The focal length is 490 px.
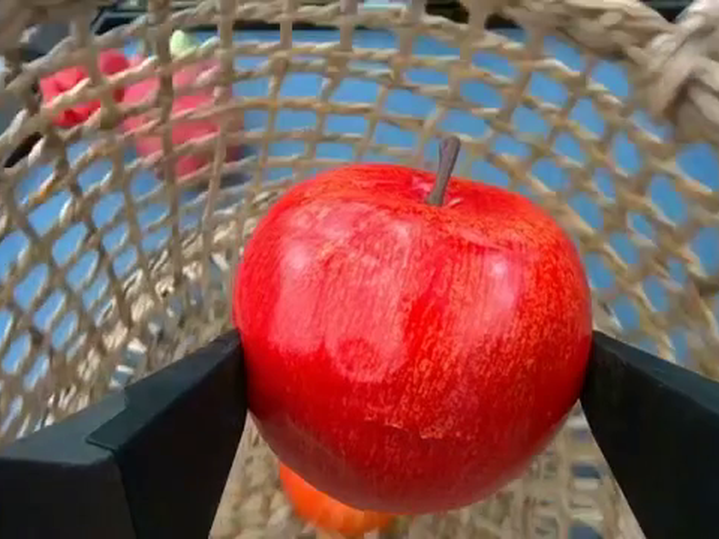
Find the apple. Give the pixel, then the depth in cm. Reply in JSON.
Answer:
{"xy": [412, 337], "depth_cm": 8.3}

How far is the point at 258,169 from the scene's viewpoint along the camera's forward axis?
28.8cm

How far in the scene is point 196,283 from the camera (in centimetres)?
33.1

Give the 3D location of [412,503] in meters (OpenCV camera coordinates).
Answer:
(0.010, 0.046, 0.093)

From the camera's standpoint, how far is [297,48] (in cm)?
20.8

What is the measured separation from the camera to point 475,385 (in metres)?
0.08

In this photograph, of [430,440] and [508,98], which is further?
[508,98]

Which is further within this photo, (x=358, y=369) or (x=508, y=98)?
(x=508, y=98)

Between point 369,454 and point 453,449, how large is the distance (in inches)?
0.59

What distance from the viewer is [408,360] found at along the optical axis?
8.3 centimetres

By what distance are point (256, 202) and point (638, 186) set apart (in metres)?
0.22

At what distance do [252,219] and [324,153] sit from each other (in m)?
0.07

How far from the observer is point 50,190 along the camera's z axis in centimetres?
21.2

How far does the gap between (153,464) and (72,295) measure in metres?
0.23

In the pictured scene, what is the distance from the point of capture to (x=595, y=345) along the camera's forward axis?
0.10 metres

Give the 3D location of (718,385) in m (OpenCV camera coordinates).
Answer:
(0.057, 0.018, 0.075)

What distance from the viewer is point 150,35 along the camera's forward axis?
17.6cm

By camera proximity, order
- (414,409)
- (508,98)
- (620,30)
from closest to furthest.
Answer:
1. (414,409)
2. (620,30)
3. (508,98)
